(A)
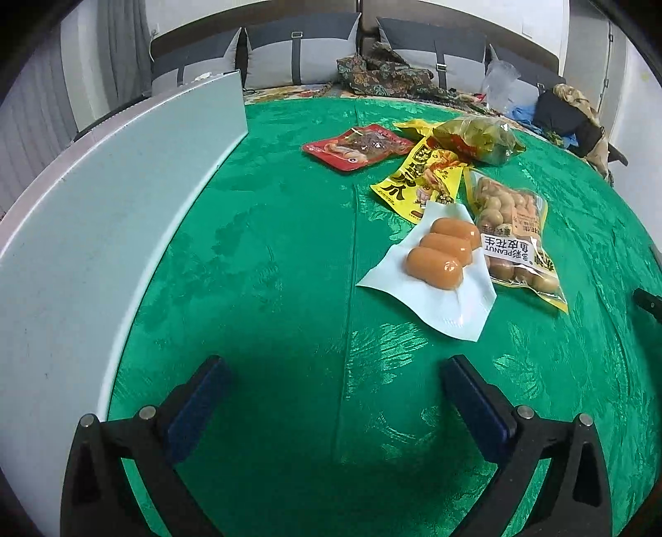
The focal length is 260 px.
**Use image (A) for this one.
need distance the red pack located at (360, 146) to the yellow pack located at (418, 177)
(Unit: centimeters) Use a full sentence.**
The actual distance between the red pack located at (360, 146) and the yellow pack located at (418, 177) is close to 7.6 cm.

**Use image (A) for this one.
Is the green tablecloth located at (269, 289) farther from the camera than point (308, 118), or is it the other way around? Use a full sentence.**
From the camera's viewpoint, the farther of the green tablecloth located at (269, 289) and point (308, 118) is point (308, 118).

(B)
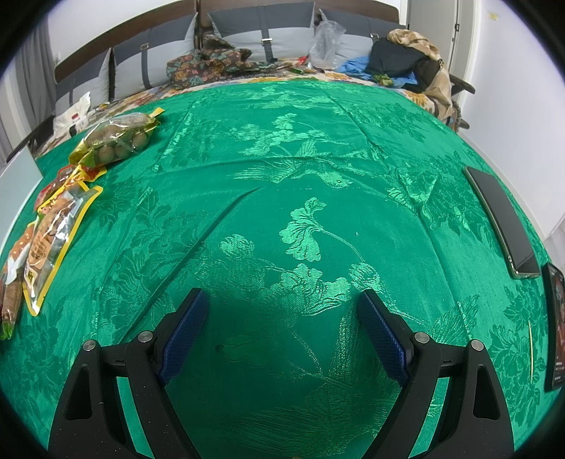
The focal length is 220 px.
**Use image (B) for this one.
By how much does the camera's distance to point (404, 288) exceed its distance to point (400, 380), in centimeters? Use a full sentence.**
The depth of point (404, 288) exceeds that of point (400, 380) by 6.1 cm.

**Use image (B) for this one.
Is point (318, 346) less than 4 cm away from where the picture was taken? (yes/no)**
No

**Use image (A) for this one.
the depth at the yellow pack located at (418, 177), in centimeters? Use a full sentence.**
The camera sees the yellow pack located at (418, 177) at a depth of 19.6 cm.

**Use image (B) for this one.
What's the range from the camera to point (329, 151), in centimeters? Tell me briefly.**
Point (329, 151) appears at a camera distance of 20.8 cm.

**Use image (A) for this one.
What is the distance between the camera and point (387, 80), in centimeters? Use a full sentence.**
Relative to the camera, point (387, 80) sits at a depth of 71.2 cm.

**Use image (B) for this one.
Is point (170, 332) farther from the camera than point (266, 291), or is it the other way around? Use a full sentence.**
Checking point (170, 332) against point (266, 291), the farther from the camera turns out to be point (266, 291).

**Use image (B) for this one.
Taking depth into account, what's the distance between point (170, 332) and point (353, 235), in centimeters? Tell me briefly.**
The estimated distance from point (353, 235) to point (170, 332) is 12.4 cm.

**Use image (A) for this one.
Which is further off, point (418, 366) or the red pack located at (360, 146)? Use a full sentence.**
As for point (418, 366) and the red pack located at (360, 146), the farther away is the red pack located at (360, 146).

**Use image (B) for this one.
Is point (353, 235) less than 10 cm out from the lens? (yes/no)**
No

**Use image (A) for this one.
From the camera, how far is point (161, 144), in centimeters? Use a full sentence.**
By my estimate, point (161, 144) is 13.5 cm from the camera.

